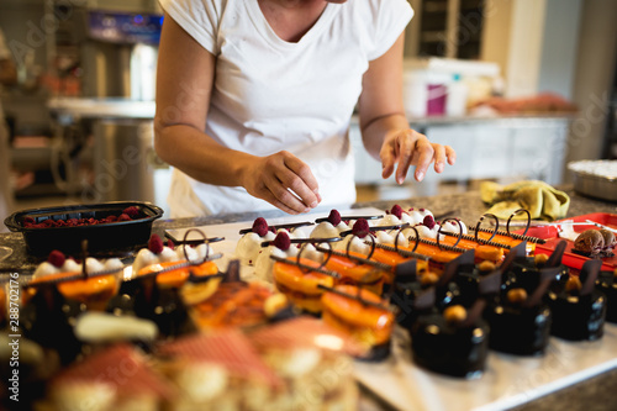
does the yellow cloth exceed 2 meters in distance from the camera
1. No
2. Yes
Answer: 1
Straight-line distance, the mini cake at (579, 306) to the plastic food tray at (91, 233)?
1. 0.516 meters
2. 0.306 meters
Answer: 1
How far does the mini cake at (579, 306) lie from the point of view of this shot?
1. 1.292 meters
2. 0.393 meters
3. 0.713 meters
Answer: 3
